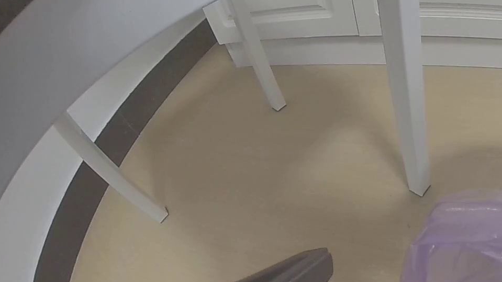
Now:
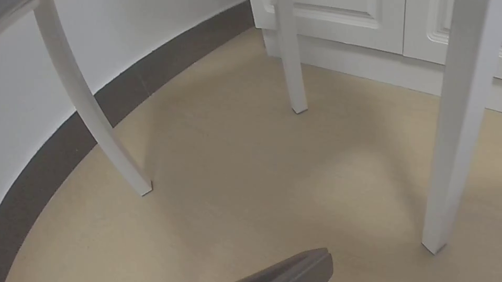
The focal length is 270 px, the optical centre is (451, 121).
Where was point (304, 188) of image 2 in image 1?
[301, 170]
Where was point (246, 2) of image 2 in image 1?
[203, 22]
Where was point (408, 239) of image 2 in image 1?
[397, 189]
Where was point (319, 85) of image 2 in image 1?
[291, 81]
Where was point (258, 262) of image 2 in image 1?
[278, 241]
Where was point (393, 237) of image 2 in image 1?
[385, 191]
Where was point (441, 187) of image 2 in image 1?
[407, 133]
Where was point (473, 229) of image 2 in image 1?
[451, 170]
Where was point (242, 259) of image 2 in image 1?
[263, 243]
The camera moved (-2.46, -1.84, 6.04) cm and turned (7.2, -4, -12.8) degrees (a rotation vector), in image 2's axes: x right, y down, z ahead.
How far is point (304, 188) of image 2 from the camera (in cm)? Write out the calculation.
Same point in image 1: (301, 170)
Lens distortion: too large to triangulate
Depth by eye ≈ 37.2 cm
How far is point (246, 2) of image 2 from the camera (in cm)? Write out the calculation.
Same point in image 1: (203, 22)
Lens distortion: too large to triangulate
Depth by eye ≈ 67.8 cm
